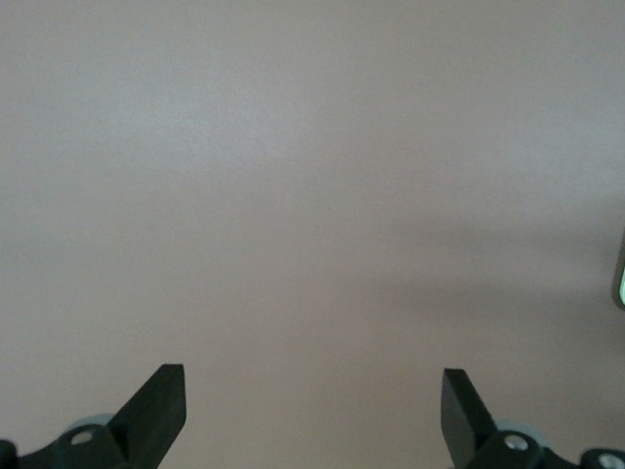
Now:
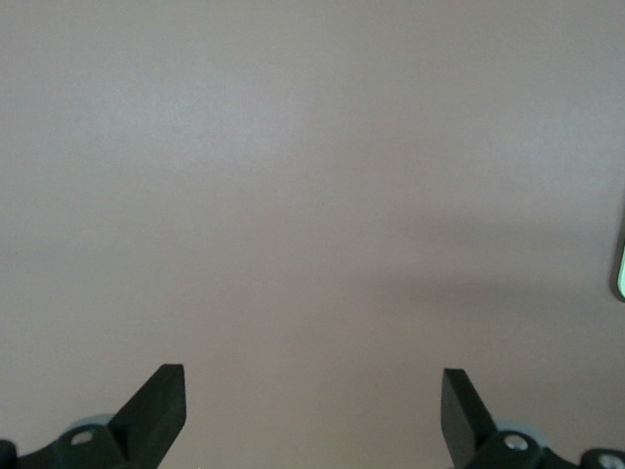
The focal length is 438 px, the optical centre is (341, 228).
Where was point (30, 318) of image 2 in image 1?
[34, 316]
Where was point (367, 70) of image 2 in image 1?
[376, 76]
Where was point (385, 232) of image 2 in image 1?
[390, 237]
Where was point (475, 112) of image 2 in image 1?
[482, 120]
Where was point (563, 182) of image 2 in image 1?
[567, 191]
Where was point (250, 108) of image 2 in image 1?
[259, 112]
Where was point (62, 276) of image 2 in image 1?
[67, 275]
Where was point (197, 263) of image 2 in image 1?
[202, 264]
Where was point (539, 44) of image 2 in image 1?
[546, 55]
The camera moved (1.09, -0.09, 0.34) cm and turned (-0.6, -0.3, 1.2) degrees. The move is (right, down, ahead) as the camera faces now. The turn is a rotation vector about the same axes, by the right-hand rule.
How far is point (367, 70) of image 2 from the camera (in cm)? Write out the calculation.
Match in image 1: (376, 76)
Lens distortion: small
Without the rotation = (376, 76) rotated by (0.6, 0.3, -1.2) degrees = (375, 70)
Shift in x = 375 - 367 = 8 px, too small to triangulate
Depth ~ 57.9 cm
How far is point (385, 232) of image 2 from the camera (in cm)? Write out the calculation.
Match in image 1: (390, 237)
Lens distortion: small
Without the rotation = (390, 237) rotated by (0.6, 0.3, -1.2) degrees = (392, 231)
Shift in x = 392 - 385 = 7 px, too small to triangulate
Depth ~ 60.8 cm
